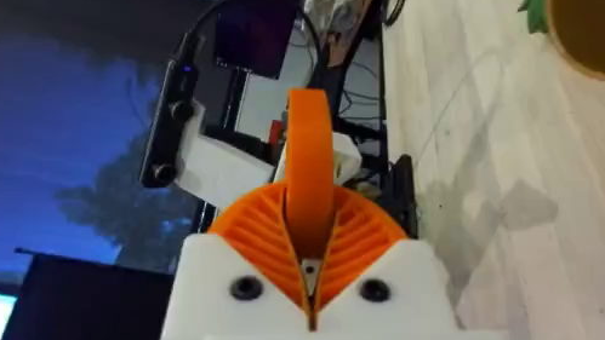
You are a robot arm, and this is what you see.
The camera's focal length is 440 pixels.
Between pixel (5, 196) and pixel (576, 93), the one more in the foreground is pixel (576, 93).
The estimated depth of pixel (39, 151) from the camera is 2.5 metres.
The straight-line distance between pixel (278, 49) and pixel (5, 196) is 1.6 metres.
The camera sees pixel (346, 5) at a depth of 1.4 metres.
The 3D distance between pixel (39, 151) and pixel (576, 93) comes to 2.7 metres.
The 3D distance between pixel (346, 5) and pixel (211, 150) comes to 1.2 metres.
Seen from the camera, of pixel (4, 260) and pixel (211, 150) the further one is pixel (4, 260).
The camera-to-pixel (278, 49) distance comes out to 2.1 metres.
